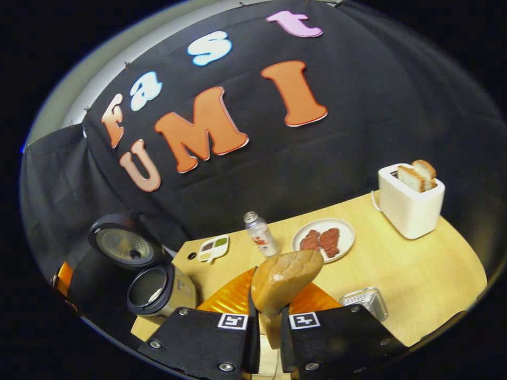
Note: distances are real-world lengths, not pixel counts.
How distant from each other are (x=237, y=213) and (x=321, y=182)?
434 mm

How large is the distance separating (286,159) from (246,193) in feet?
0.816

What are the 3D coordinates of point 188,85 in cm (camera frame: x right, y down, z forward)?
(-29.3, -51.5, 56.9)

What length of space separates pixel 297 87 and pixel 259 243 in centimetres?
65.3

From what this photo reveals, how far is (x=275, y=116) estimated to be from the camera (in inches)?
23.27

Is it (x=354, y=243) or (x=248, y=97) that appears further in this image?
(x=248, y=97)

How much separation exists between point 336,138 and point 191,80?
26.66 inches

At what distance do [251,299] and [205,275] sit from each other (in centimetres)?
61.3

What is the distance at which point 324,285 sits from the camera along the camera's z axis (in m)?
0.358

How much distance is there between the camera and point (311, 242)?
0.514 metres

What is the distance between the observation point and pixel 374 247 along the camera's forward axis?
0.383 meters

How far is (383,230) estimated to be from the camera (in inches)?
16.35

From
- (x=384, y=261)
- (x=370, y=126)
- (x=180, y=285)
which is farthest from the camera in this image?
(x=370, y=126)

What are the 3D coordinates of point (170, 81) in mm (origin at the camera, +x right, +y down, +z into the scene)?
(-407, -578, 567)

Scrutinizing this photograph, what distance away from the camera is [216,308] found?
0.077m

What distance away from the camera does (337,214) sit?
24.10 inches

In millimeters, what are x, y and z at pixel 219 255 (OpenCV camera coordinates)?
(-146, 313, 662)

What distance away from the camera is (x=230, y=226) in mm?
880

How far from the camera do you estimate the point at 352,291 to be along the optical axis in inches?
11.50

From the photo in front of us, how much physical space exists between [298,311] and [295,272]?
0.108ft

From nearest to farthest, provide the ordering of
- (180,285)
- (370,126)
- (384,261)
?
1. (384,261)
2. (180,285)
3. (370,126)

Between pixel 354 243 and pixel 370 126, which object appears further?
pixel 370 126

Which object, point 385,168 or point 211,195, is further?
point 211,195
